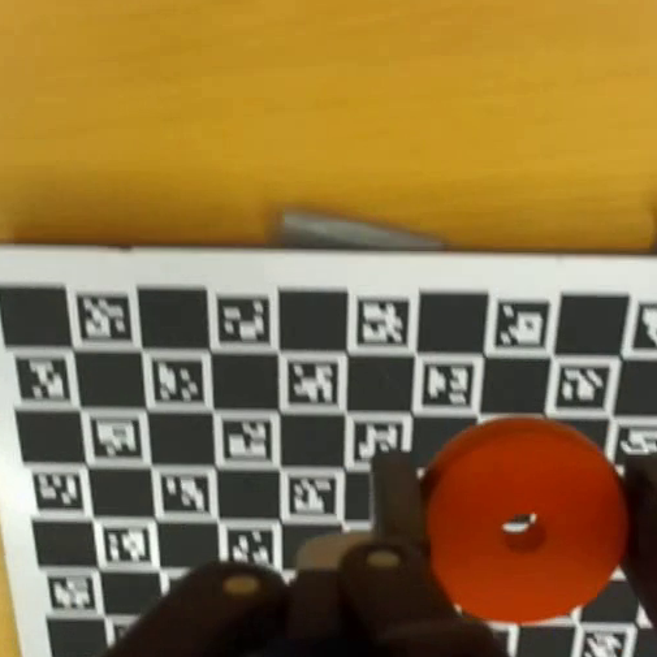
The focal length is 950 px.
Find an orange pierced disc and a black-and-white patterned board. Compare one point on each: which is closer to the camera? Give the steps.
Orange pierced disc: pixel (530, 519), depth: about 16.1 cm
Black-and-white patterned board: pixel (206, 376), depth: about 28.2 cm
Comparison: 16.1 < 28.2
Answer: orange pierced disc
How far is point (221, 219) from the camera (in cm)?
28.3
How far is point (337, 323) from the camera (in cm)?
27.5
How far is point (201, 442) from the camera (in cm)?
29.2
